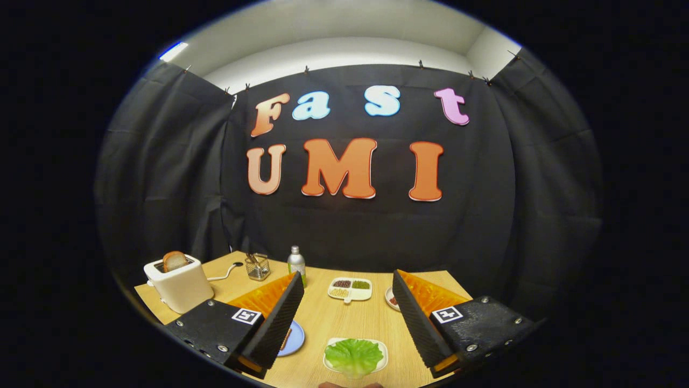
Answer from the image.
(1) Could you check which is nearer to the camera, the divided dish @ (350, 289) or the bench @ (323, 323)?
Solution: bench
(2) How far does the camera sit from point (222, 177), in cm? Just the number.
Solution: 100.4
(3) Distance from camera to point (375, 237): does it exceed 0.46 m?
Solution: yep
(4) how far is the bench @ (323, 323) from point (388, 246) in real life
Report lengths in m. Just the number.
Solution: 0.519
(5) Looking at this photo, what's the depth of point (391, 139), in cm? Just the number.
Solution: 77.9
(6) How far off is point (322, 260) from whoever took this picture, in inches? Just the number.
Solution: 34.2
